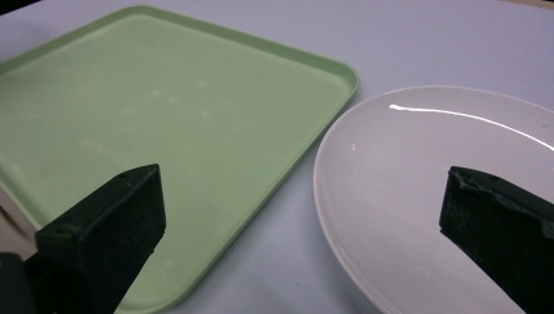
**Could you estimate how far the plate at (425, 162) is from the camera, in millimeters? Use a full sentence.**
The plate at (425, 162) has a depth from the camera of 208 millimeters.

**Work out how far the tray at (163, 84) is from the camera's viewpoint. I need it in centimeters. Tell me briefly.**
The depth of the tray at (163, 84) is 29.7 centimeters.

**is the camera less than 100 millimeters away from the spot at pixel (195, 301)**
No

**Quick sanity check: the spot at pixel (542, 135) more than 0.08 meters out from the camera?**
Yes

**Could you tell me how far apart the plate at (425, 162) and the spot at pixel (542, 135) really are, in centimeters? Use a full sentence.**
Measured point to point, the plate at (425, 162) and the spot at pixel (542, 135) are 9.2 centimeters apart.

